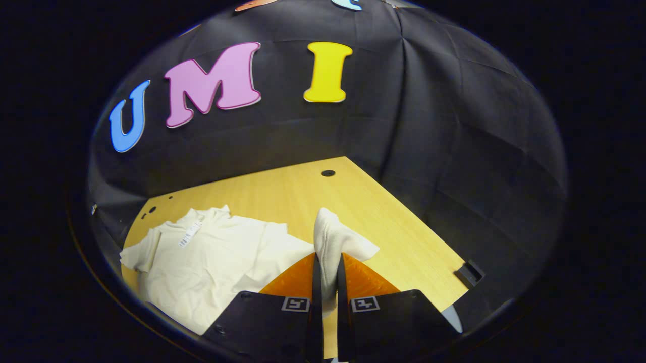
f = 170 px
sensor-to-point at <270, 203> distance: 47.1 centimeters.
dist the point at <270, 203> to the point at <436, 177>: 67.3 centimeters.
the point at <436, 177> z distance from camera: 58.5 centimeters.
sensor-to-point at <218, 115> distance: 41.8 centimeters.
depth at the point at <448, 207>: 55.6 centimeters.
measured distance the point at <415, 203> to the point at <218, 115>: 93.8 centimeters.
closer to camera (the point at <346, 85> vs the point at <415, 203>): The point at <346, 85>.
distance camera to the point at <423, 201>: 66.4 centimeters.
